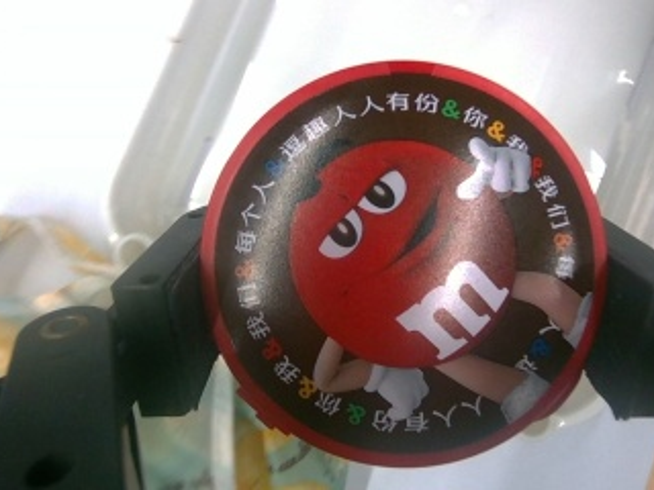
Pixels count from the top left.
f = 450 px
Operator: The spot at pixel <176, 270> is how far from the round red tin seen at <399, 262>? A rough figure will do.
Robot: Approximately 4cm
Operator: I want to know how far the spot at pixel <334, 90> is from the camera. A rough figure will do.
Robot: Approximately 8cm
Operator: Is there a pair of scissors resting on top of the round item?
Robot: No, there is no pair of scissors resting on top of the round item.
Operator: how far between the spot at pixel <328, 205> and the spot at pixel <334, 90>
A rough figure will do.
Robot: Approximately 2cm
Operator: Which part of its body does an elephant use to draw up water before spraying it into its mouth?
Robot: An elephant uses its trunk to draw up water.
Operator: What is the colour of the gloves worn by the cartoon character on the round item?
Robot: The gloves of the cartoon character are white.
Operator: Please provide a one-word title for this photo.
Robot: Gripped
